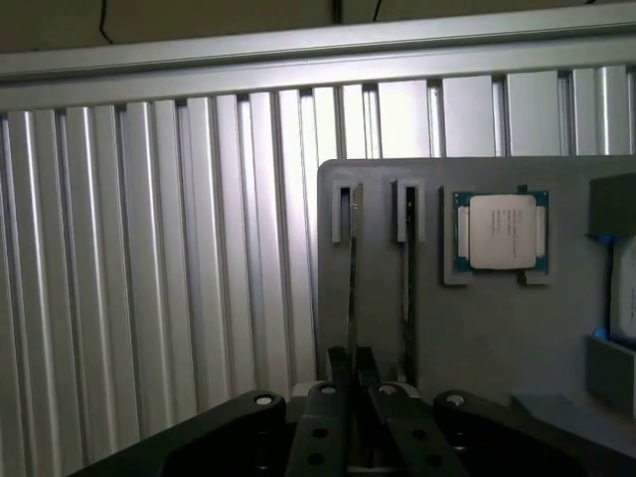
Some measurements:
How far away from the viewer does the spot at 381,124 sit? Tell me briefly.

The spot at 381,124 sits about 243 millimetres away.

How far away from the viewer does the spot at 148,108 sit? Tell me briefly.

The spot at 148,108 sits about 251 millimetres away.

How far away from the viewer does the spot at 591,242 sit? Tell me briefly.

The spot at 591,242 sits about 230 millimetres away.

